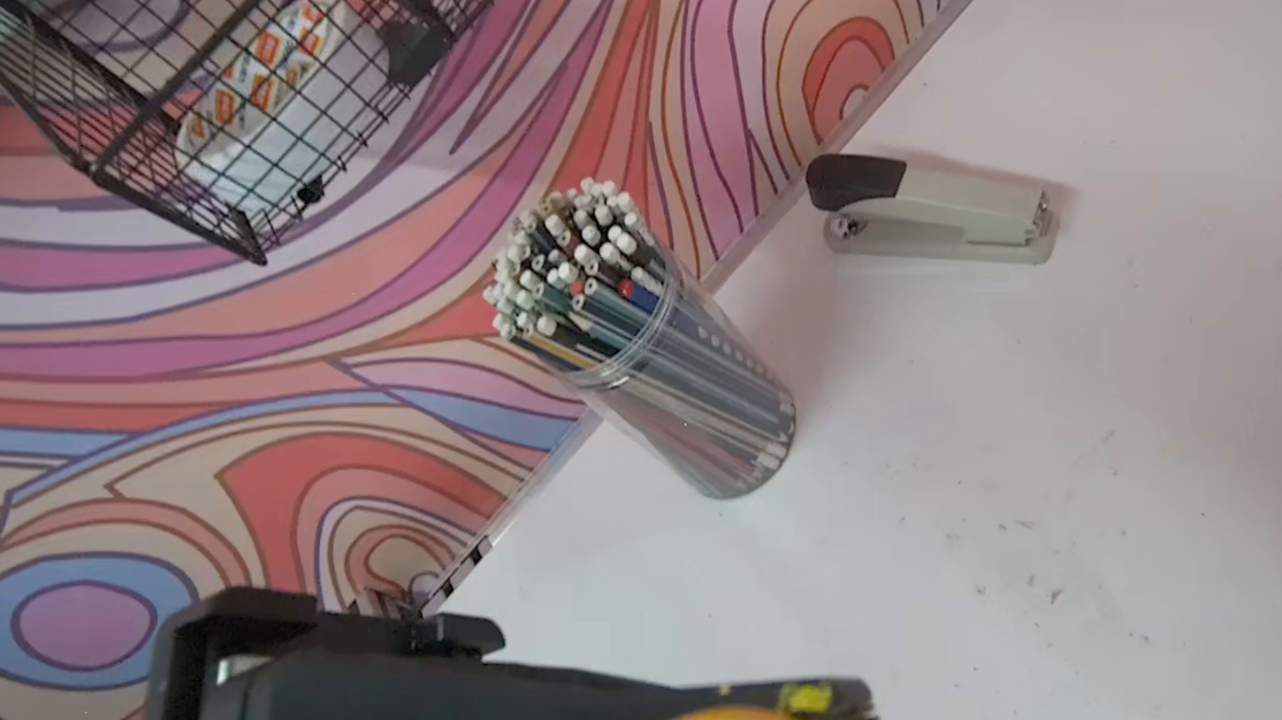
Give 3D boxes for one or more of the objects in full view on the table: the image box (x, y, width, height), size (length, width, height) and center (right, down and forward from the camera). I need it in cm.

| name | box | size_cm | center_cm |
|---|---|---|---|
| gray stapler | [806, 154, 248, 111] | [14.8, 3.3, 5.7] | [17.4, -8.8, 46.1] |

